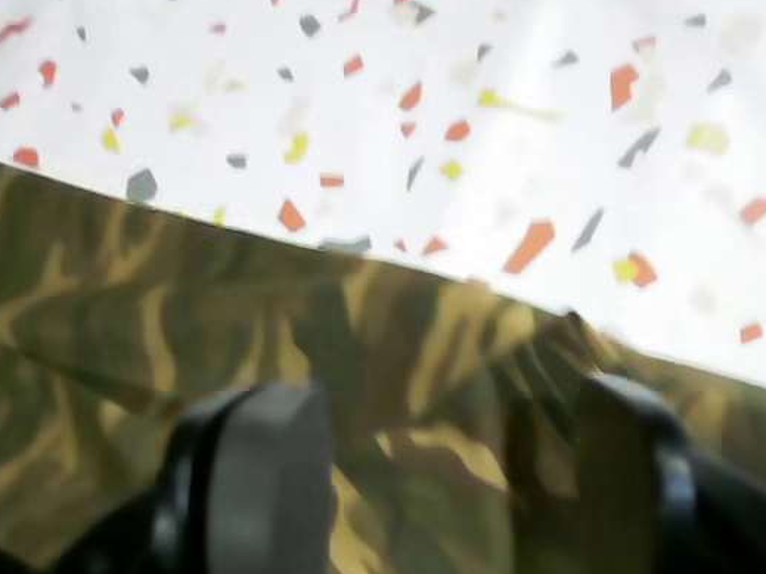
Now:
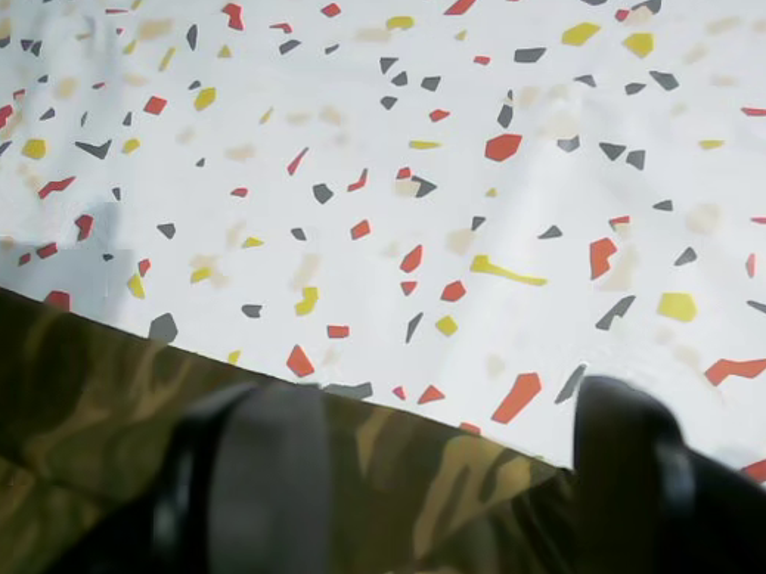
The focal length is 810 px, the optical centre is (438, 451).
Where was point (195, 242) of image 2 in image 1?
[172, 88]
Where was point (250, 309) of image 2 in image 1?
[235, 159]
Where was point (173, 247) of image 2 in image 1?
[147, 93]
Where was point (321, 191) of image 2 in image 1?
[308, 23]
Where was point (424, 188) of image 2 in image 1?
[422, 13]
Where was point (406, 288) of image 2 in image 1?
[405, 130]
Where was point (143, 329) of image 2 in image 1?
[119, 187]
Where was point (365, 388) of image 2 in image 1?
[363, 242]
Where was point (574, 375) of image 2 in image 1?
[594, 220]
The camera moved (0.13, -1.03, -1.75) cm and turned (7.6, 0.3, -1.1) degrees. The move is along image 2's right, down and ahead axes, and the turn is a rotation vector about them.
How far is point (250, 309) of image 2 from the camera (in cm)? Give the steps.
Match in image 1: (235, 159)
Lens distortion: small
Without the rotation = (235, 159) rotated by (-7.6, -0.3, 1.1) degrees = (243, 272)
Shift in y = 272 - 309 = -37 px
Pixels from centre = 272 - 451 = -179 px
Depth = (focal length * move down - pixels from centre * move ahead) / shift = (810 * (-1.03) - (-179) * (-1.75)) / (-37) = (-834.3 - 313.25) / (-37) = -1147.55 / (-37) = 31.0 cm
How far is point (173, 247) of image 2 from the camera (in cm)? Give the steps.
Match in image 1: (147, 93)
Lens distortion: small
Without the rotation = (147, 93) rotated by (-7.6, -0.3, 1.1) degrees = (162, 209)
Shift in y = 209 - 247 = -38 px
Pixels from centre = 209 - 451 = -242 px
Depth = (focal length * move down - pixels from centre * move ahead) / shift = (810 * (-1.03) - (-242) * (-1.75)) / (-38) = (-834.3 - 423.5) / (-38) = -1257.8 / (-38) = 33.1 cm
